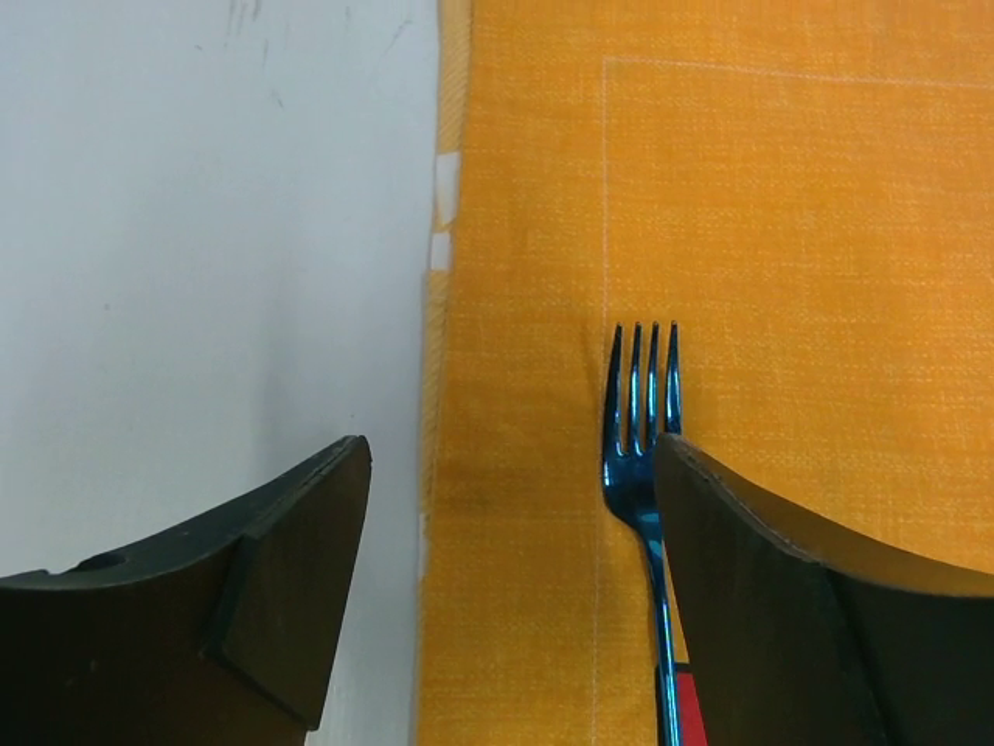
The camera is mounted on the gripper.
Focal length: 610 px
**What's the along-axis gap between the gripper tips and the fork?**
1.3 centimeters.

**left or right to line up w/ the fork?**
Right.

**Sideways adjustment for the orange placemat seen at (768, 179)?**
8.4 centimeters to the right.

